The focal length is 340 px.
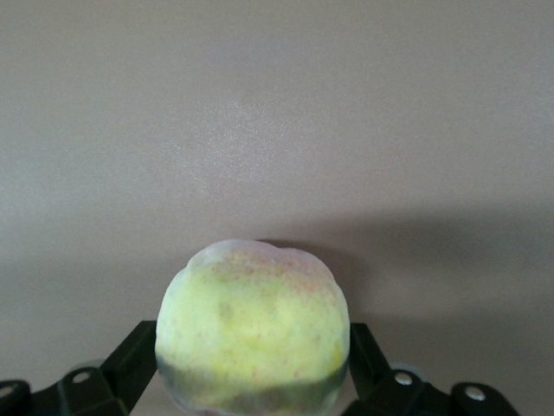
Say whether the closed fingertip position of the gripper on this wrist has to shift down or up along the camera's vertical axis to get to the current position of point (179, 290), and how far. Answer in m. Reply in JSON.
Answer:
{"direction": "up", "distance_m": 0.031}

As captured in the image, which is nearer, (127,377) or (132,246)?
(127,377)

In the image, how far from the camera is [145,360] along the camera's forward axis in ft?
0.449

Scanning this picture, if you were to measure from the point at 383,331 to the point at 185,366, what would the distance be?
3.99 inches

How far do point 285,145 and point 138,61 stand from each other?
9.4 cm

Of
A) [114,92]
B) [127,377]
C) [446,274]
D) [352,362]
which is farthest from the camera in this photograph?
[114,92]

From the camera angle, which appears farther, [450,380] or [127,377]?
[450,380]

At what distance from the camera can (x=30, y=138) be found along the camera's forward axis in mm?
195

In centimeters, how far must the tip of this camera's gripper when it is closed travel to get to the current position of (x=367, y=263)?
6.4

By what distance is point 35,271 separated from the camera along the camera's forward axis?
7.85 inches

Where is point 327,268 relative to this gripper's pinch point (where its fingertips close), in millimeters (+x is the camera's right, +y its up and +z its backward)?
(35, 30, -6)

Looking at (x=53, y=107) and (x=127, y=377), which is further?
(x=53, y=107)

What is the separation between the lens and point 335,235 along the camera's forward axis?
169 millimetres

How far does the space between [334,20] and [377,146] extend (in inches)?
2.60

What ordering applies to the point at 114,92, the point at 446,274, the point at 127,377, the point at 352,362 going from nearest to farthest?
1. the point at 127,377
2. the point at 352,362
3. the point at 446,274
4. the point at 114,92

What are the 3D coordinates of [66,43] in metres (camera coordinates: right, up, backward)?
(-0.121, 0.094, -0.189)

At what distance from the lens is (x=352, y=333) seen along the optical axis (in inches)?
5.52

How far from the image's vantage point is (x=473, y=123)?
0.156 meters

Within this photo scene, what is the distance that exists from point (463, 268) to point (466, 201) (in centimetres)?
3.2

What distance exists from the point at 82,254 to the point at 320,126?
0.154 meters

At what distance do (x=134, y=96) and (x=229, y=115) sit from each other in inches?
2.20

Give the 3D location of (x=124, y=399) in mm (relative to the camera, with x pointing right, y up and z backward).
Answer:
(-55, -67, -117)

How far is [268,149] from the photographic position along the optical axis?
0.568 feet

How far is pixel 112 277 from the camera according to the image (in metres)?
0.191

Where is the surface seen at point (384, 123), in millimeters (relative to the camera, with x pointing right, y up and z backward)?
(52, 42, -163)

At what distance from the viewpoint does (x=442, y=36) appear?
15.7 centimetres

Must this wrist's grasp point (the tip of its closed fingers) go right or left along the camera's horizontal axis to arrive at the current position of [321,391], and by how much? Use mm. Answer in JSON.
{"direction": "right", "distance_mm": 25}
